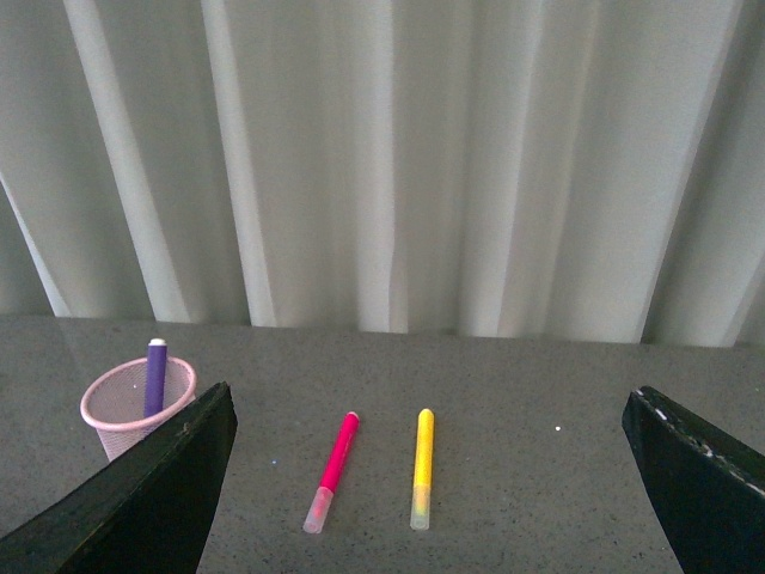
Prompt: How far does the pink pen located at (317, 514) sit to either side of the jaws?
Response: Something like 6.3 cm left.

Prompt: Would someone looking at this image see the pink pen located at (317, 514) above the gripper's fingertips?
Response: No.

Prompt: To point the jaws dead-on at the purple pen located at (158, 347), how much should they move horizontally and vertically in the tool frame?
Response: Move the gripper 19.1 cm left and 16.1 cm down.

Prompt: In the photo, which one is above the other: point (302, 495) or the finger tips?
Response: In the photo, the finger tips are above point (302, 495).

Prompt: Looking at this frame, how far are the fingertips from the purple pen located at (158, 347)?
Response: Approximately 34.2 cm.

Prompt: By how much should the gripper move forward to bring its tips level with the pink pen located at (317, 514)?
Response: 17.3 cm forward.

